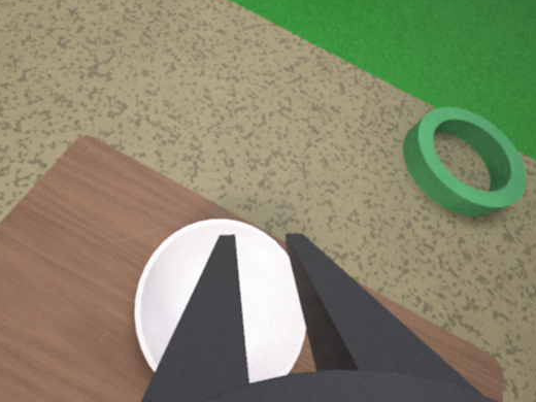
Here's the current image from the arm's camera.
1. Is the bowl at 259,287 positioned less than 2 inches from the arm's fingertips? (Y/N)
N
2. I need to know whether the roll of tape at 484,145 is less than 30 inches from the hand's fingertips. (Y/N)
Y
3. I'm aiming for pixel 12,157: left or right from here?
left
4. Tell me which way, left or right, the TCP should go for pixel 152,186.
left
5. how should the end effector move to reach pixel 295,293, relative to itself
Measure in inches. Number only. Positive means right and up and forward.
1, -4, 3
